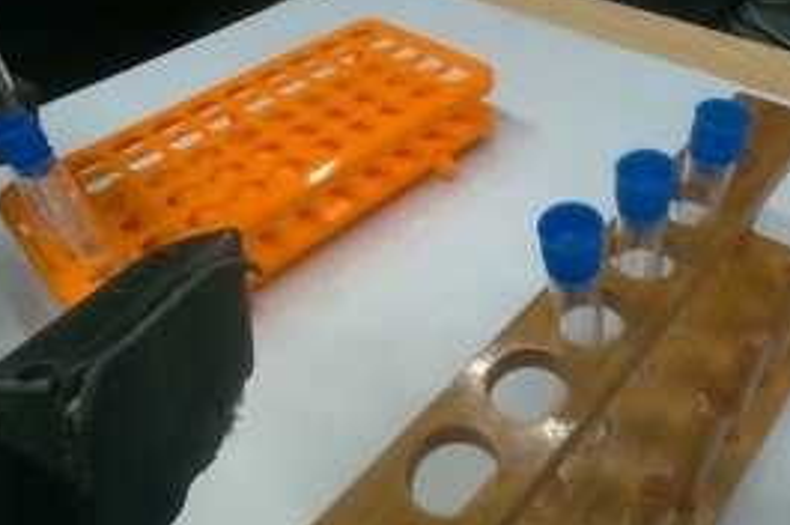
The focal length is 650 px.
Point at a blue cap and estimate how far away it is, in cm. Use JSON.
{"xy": [570, 225], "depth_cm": 16.3}
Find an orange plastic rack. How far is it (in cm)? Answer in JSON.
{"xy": [284, 150], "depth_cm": 32.9}
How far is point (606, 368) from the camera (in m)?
0.175
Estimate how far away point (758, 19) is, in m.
1.818
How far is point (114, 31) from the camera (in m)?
1.049
